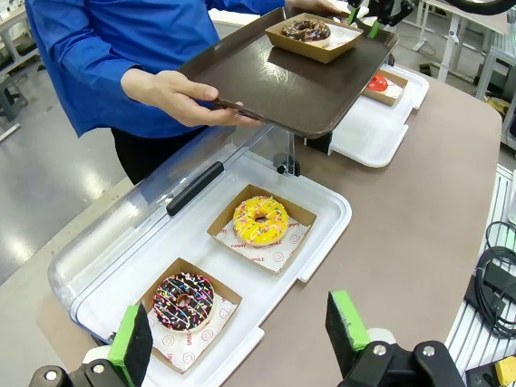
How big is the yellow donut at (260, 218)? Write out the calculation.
Physical size ≈ 9.1 cm
Edges: (233, 221), (287, 221)
Apparent size = 287 − 233 = 54 px
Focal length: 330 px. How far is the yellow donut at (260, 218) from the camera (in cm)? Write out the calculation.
Distance from the camera = focal length × physical size / apparent size = 330 × 9.1 / 54 = 55.6 cm
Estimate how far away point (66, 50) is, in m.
0.50
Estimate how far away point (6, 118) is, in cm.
243.8
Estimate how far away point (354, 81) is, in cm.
45.7
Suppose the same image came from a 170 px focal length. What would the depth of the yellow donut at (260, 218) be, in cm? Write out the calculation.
Distance from the camera = focal length × physical size / apparent size = 170 × 9.1 / 54 = 28.6 cm
